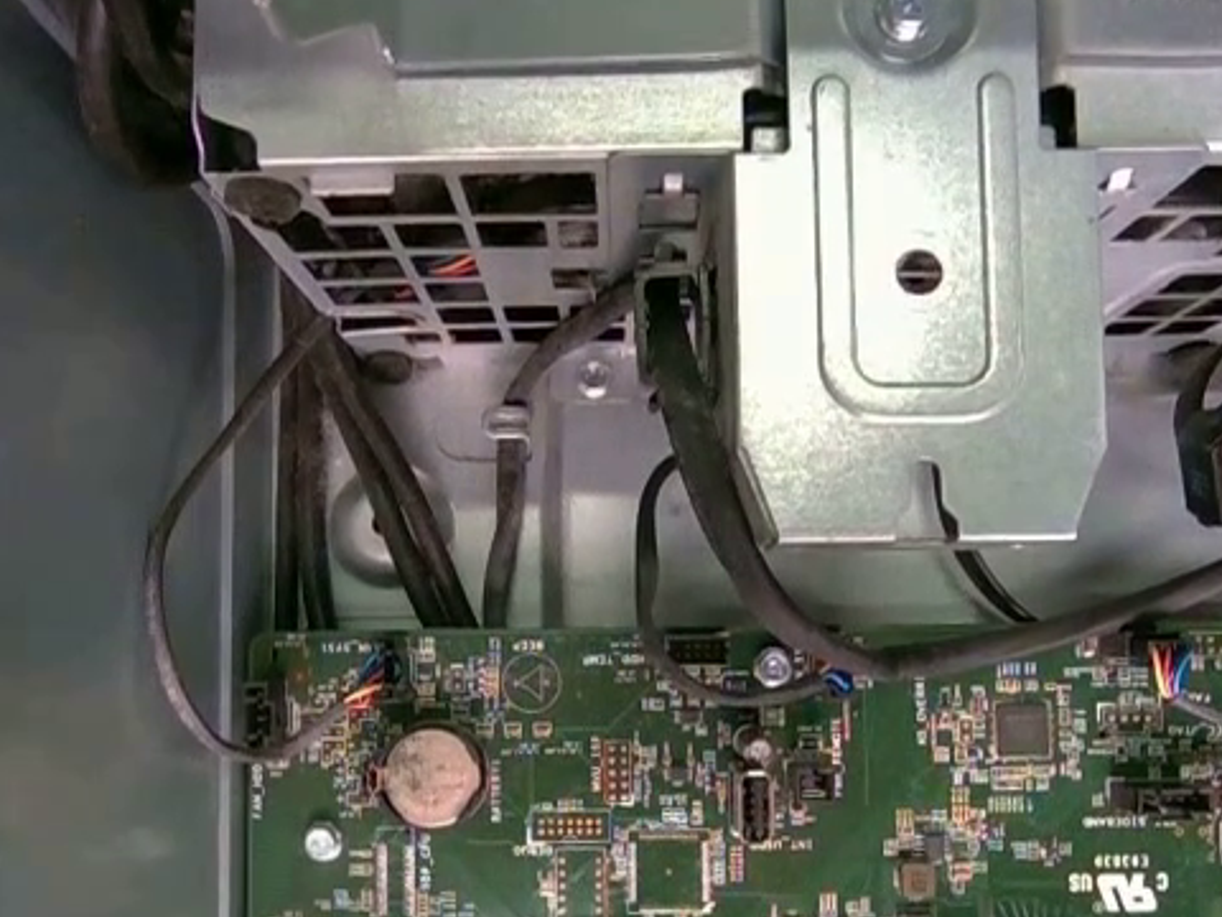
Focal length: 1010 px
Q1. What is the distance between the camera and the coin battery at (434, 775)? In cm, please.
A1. Estimated at 20.5cm.

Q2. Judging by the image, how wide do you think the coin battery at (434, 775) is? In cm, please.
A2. 2.2cm

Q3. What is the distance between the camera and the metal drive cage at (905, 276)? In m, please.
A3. Its depth is about 0.132m.

